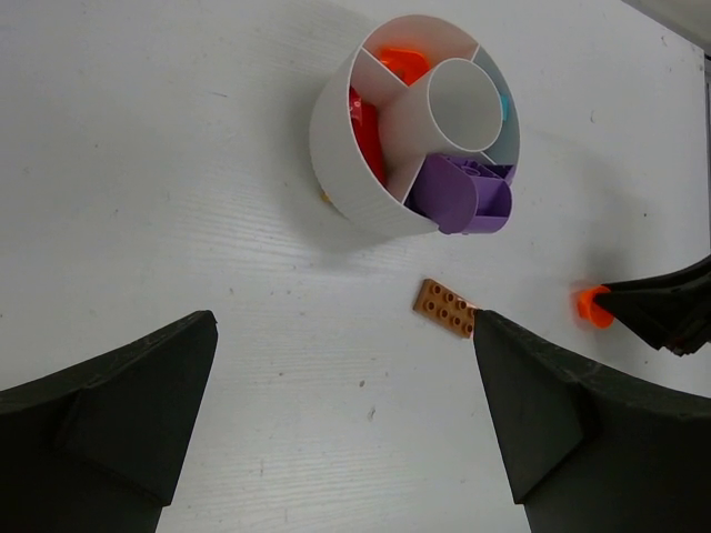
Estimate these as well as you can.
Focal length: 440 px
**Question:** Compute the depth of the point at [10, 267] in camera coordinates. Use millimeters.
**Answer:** 261 mm.

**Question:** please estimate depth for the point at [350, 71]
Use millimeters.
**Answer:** 267 mm.

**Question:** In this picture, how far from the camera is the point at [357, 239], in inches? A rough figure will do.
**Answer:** 15 in.

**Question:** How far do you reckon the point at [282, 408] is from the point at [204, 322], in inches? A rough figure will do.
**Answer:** 8 in.

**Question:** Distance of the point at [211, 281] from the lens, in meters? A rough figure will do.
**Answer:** 0.31 m.

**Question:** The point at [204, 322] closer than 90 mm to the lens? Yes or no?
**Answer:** No.

